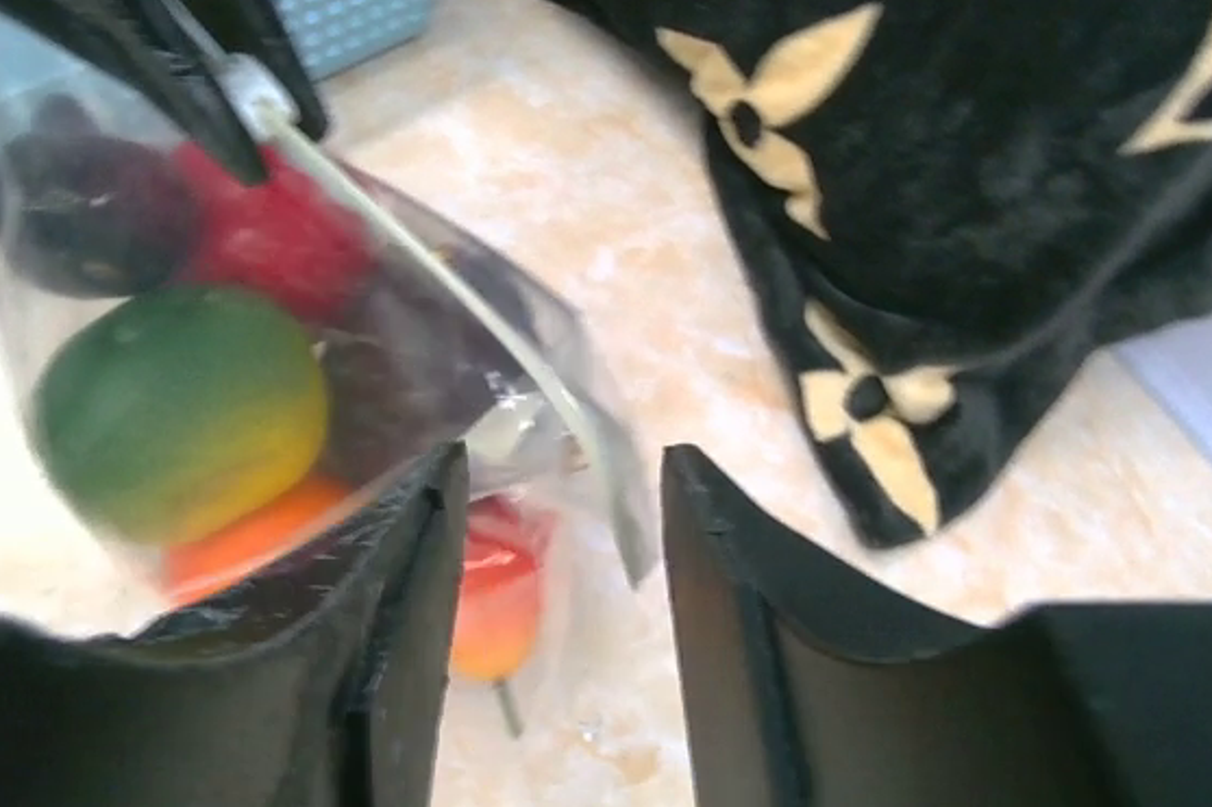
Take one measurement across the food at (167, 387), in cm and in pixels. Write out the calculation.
Real span: about 6.4 cm
Edge pixels: (122, 304), (238, 516)
Apparent span = sqrt((238 - 122)^2 + (516 - 304)^2) = 242 px
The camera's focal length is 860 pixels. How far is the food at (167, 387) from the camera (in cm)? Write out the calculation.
Distance = focal length * real span / apparent span = 860 * 6.4 / 242 = 22.7 cm
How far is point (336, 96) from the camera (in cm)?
49.7
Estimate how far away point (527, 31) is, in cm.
56.8
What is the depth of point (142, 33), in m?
0.14
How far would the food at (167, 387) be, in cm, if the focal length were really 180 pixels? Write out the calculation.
Distance = focal length * real span / apparent span = 180 * 6.4 / 242 = 4.8 cm
